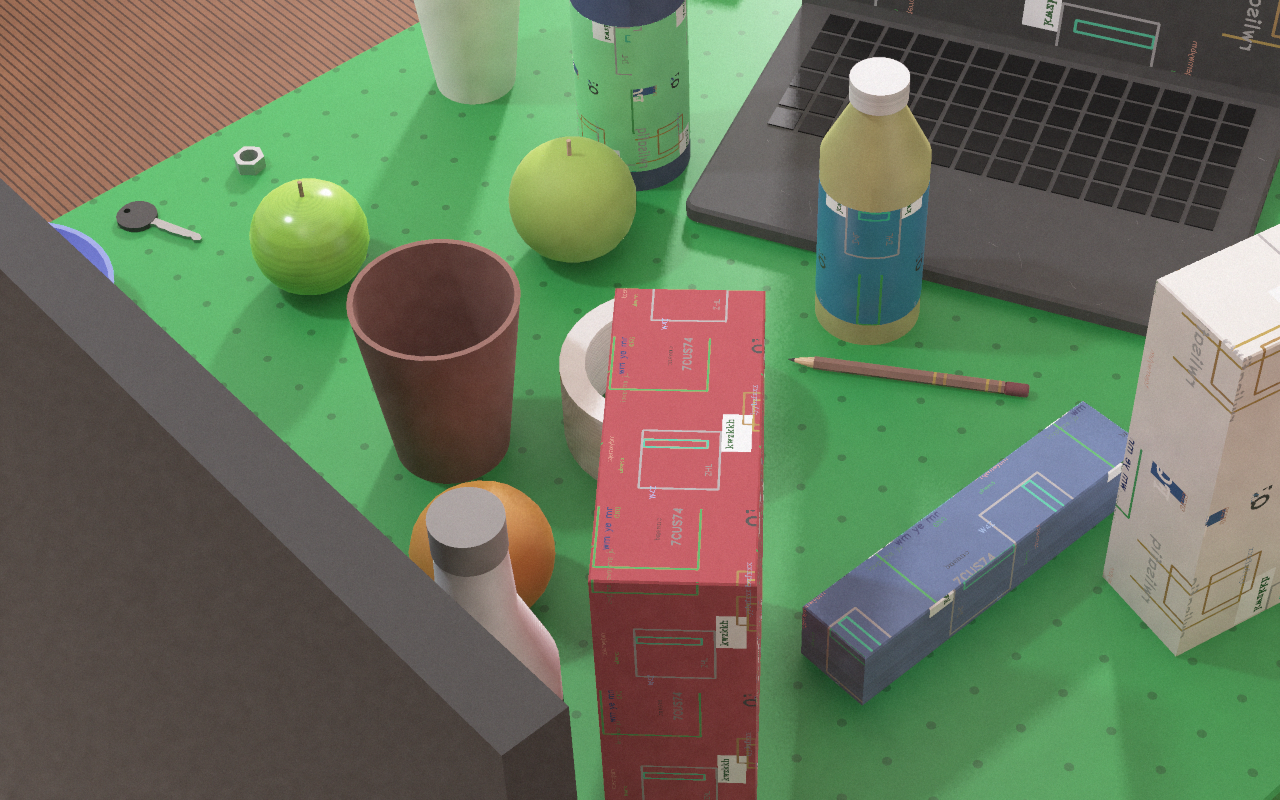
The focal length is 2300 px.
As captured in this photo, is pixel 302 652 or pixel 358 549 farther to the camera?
pixel 302 652

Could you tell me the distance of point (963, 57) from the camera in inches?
54.49

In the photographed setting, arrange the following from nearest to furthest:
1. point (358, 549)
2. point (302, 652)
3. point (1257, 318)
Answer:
point (358, 549), point (302, 652), point (1257, 318)

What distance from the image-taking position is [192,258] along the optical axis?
4.276 ft

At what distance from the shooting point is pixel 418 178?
1344mm

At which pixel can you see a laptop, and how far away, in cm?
[1030,139], 133.1 cm

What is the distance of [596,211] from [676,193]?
0.094m

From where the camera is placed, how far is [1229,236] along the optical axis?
1.271m

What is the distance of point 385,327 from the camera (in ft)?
3.826

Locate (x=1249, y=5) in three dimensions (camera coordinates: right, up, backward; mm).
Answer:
(349, 226, -1315)

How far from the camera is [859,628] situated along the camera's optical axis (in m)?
1.062

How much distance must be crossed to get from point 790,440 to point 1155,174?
0.285 m

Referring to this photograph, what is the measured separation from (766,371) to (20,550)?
1.680ft

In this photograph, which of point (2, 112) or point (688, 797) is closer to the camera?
point (688, 797)

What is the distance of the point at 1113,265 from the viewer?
4.127 feet

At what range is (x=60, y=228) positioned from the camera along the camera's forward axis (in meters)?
1.277

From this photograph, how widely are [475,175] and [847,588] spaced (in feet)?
1.299

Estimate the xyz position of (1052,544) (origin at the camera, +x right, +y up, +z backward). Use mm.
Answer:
(202, -71, -1123)
